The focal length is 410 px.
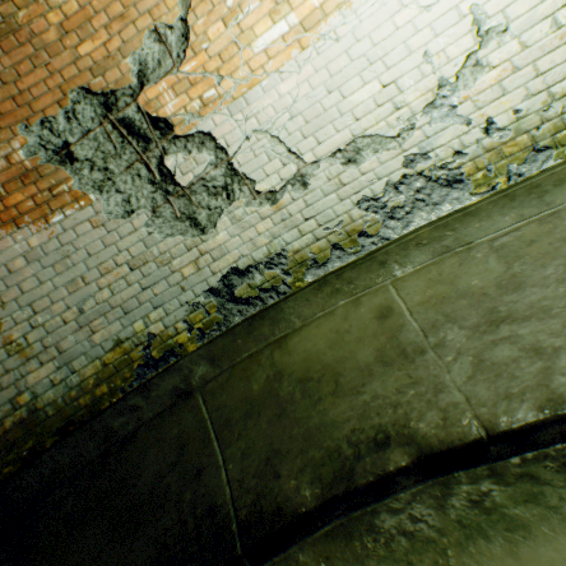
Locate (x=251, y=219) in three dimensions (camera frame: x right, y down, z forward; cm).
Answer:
(-26, -53, 329)

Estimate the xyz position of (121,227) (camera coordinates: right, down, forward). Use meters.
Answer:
(-1.34, -0.46, 3.22)

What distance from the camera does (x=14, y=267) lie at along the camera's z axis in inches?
118

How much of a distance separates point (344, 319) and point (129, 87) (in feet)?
8.15

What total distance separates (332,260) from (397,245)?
0.51m

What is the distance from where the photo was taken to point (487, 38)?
8.42ft

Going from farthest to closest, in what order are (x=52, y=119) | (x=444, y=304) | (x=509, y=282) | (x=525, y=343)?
(x=52, y=119) → (x=444, y=304) → (x=509, y=282) → (x=525, y=343)

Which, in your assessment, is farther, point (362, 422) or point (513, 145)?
point (513, 145)

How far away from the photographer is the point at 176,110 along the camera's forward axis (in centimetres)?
308

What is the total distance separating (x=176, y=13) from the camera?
285cm

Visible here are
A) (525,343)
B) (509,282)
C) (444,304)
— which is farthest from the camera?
(444,304)

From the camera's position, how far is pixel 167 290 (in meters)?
3.35

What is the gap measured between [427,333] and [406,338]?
5.3 inches

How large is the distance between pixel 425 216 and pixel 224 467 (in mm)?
2204

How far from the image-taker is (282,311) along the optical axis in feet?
11.0

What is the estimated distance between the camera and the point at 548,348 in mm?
2157

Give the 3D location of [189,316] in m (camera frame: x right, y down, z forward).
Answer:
(-0.80, 0.27, 3.41)

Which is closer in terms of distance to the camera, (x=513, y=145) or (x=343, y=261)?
(x=513, y=145)

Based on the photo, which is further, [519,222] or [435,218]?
[435,218]

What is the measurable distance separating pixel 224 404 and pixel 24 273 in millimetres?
1861

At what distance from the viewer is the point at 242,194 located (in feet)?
10.7

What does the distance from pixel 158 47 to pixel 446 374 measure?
3.01 m

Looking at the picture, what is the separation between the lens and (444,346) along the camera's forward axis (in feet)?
8.41
